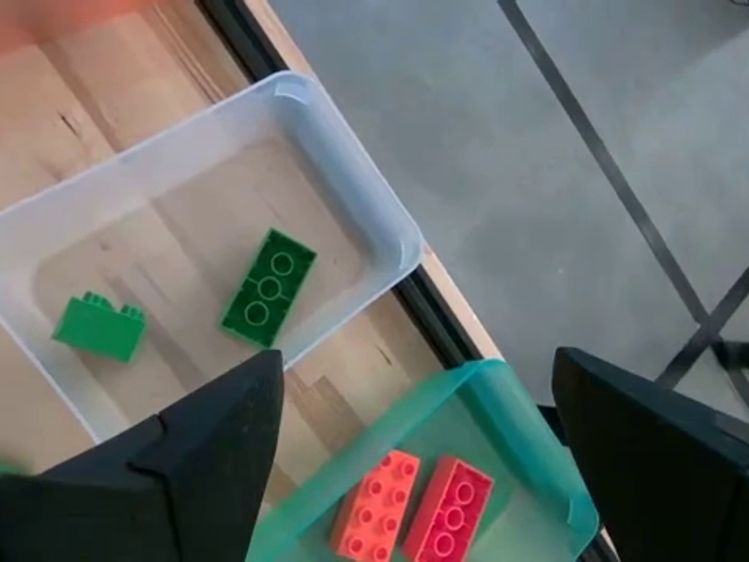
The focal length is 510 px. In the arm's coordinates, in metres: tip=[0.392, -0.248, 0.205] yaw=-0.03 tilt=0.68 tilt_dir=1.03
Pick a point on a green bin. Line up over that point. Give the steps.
Green bin: at (523, 408)
Going straight down, the gripper lands at: (262, 386)
Gap right in the image: about 0.145 m
Gap up in the image: about -0.012 m
Image right, in the arm's axes = (cos(yaw), sin(yaw)) = (cos(-0.03), sin(-0.03)) = (1.000, -0.030)
Image up, in the arm's axes = (-sin(yaw), cos(yaw)) = (0.030, 1.000)
Move = gap right * image right + gap up * image up = 0.145 * (1.000, -0.030) + (-0.012) * (0.030, 1.000) = (0.145, -0.016) m
Goal = tip + move = (0.392, -0.248) + (0.145, -0.016) = (0.537, -0.264) m
Length of the move = sqrt(0.145^2 + (-0.016)^2) = 0.146 m
Lined up to begin with (within 0.02 m)? 0.146 >= 0.02, so no
